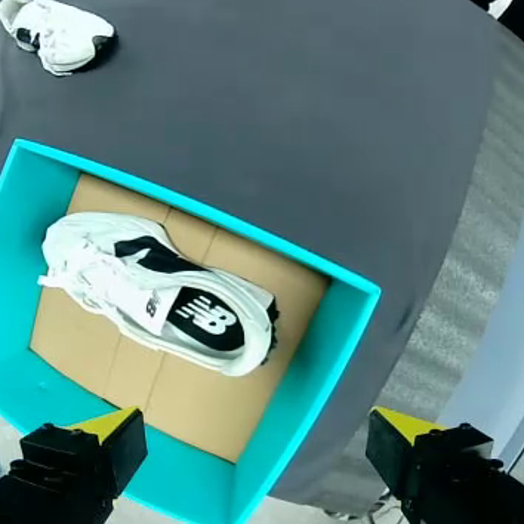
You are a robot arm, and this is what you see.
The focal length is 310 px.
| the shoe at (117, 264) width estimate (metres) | 0.09 |
